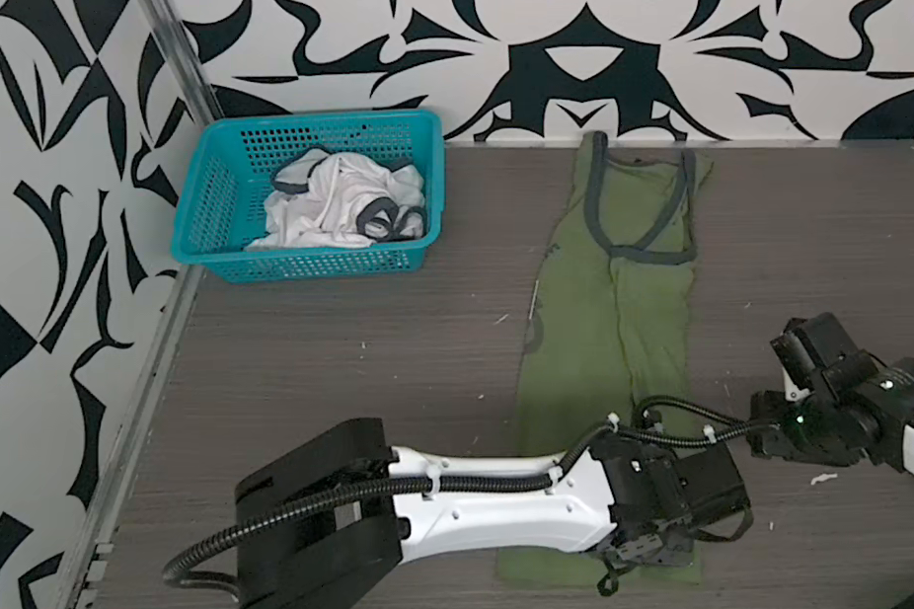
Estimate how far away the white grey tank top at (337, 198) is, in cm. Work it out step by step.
Edge pixels: (337, 147), (337, 250)
Physical size ≈ 13.9 cm
Size in the image = 250 - 147 = 103 px
Focal length ≈ 750 px
Distance = focal length × physical size / size in the image = 750 × 13.9 / 103 = 101.2 cm
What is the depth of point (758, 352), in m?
1.00
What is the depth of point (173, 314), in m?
1.10
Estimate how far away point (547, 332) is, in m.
1.01
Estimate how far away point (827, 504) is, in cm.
87.3
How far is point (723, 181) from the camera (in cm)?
123.2
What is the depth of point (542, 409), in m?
0.93
